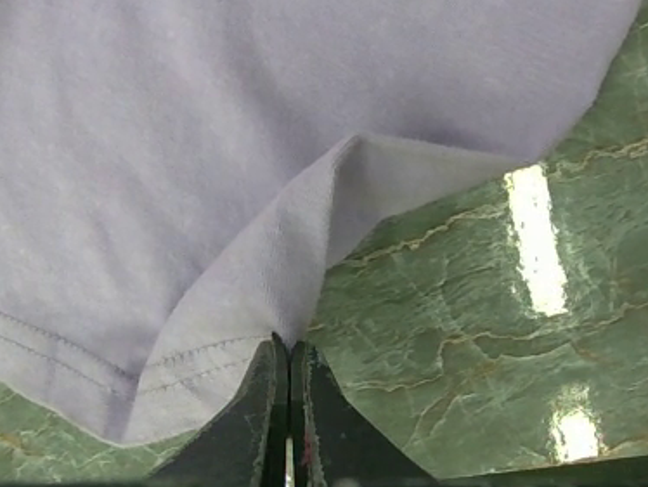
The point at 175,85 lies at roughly 7.3 inches from the camera.
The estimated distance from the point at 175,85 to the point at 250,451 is 4.9 inches.
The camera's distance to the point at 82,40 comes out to 7.4 inches.
